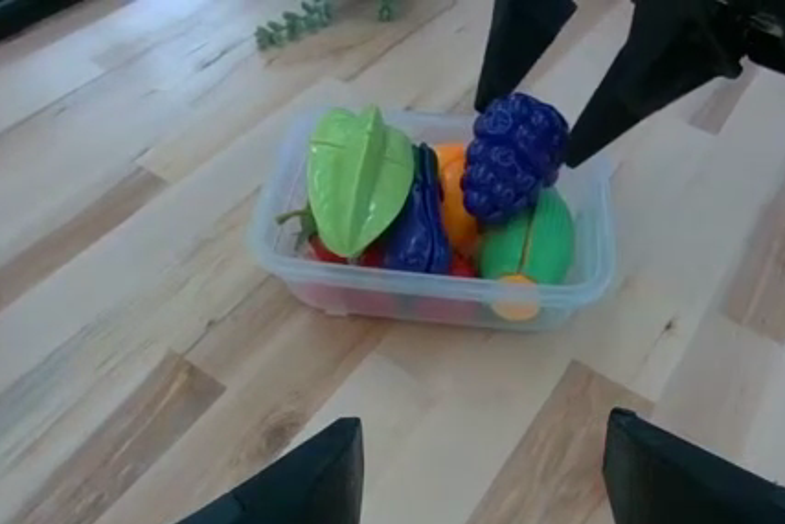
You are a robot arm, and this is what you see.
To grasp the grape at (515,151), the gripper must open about 44mm.
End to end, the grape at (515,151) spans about 64mm.
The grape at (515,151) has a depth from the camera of 277mm.
